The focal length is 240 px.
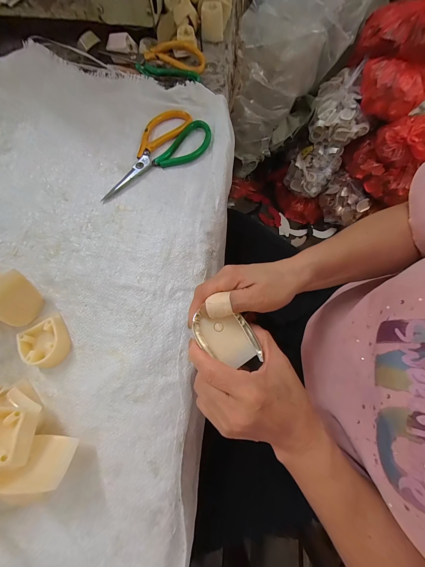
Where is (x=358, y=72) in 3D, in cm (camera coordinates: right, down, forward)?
(50.3, -72.5, 81.3)

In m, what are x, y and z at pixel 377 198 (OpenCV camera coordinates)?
(0.638, -0.328, 0.912)

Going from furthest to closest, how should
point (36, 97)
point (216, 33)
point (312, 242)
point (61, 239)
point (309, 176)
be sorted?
point (312, 242), point (309, 176), point (216, 33), point (36, 97), point (61, 239)

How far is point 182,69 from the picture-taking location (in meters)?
0.402

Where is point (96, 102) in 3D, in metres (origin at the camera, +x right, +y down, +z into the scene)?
(-0.194, -0.303, 0.396)

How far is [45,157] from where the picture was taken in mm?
380

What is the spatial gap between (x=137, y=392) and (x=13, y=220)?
0.302 metres

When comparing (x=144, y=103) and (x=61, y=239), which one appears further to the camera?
(x=144, y=103)

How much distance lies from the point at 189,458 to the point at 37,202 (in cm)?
40.3

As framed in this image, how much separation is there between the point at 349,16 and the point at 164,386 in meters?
1.230

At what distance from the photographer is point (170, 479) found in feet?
0.806

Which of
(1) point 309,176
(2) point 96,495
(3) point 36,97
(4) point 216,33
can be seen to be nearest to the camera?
(2) point 96,495

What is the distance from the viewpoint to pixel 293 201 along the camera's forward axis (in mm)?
1104

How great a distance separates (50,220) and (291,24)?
0.872 metres

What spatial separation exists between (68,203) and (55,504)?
0.362 metres

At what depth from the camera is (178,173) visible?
13.95 inches

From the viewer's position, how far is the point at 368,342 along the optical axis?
23.9 centimetres

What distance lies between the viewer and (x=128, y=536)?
23.2 cm

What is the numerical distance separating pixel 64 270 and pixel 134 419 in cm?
20.9

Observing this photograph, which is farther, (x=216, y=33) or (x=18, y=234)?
(x=216, y=33)

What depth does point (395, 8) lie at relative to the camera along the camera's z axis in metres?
0.708

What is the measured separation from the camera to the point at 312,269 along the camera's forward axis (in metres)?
0.240

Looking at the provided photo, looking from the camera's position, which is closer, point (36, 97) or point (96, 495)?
point (96, 495)
